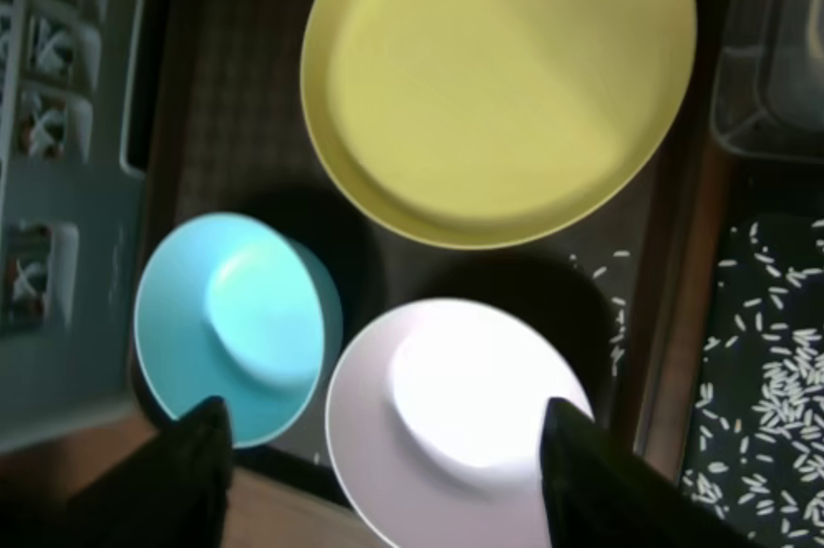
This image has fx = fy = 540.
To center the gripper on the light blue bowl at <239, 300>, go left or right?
left
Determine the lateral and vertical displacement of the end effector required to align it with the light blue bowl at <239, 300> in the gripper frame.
87 millimetres to the left / 94 millimetres down
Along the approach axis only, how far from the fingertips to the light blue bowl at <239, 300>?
roughly 212 millimetres
